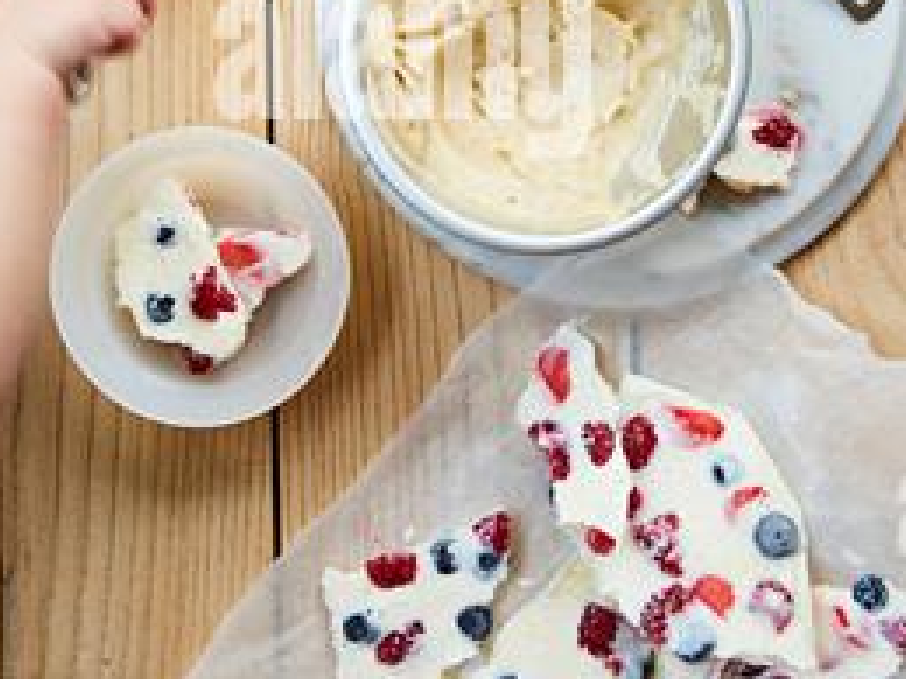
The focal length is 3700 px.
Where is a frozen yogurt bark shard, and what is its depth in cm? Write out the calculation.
Location: (708, 537)
Edge pixels: (648, 379), (757, 663)
Size in pixels = √((757 − 648)² + (663 − 379)²) = 304 px
Actual size ≈ 11.2 cm
Depth = focal length × actual size ÷ size in pixels = 3700 × 11.2 ÷ 304 = 136.3 cm
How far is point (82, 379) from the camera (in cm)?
139.8
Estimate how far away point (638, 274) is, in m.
1.39
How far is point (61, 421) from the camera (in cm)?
139.8
